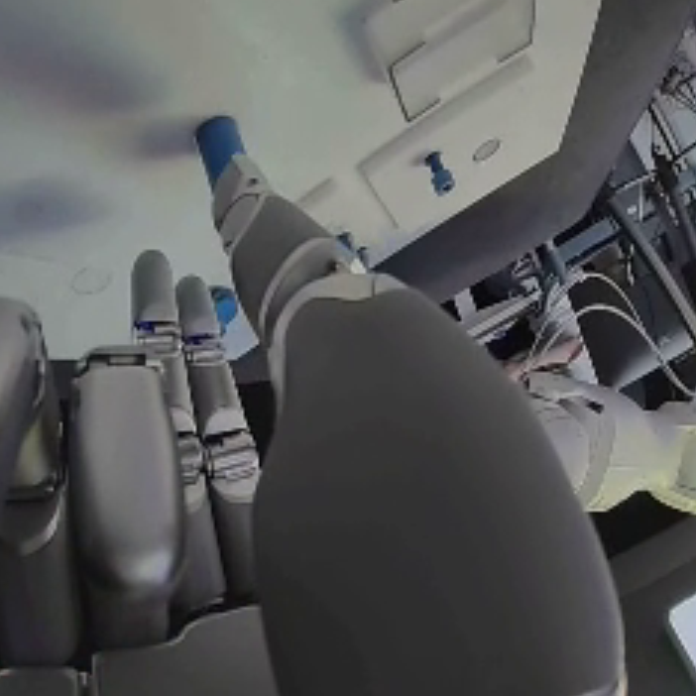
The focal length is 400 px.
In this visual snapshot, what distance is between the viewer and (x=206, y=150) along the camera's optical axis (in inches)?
5.30

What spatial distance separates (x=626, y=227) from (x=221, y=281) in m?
0.693

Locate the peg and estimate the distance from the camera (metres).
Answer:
(221, 147), 0.133 metres

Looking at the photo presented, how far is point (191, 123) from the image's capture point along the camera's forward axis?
5.49 inches

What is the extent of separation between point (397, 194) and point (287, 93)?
0.128m

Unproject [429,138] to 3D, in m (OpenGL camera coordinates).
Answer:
(0.049, 0.096, -0.219)

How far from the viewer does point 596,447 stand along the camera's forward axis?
350mm

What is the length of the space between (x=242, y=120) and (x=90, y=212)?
7.4cm

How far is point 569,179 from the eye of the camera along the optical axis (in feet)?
1.448

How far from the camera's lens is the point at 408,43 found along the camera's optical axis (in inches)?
5.33

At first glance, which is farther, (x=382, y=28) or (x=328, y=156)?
(x=328, y=156)

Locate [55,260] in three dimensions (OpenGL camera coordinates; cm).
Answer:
(-14.0, 3.6, -15.8)

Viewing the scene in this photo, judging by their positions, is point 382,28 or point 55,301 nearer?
point 382,28

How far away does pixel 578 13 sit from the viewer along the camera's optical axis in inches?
6.99

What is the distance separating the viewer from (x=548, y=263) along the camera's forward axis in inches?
53.02

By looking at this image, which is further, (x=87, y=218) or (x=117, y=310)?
(x=117, y=310)

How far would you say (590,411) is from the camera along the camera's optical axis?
35.5cm

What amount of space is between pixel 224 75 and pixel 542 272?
1565 millimetres
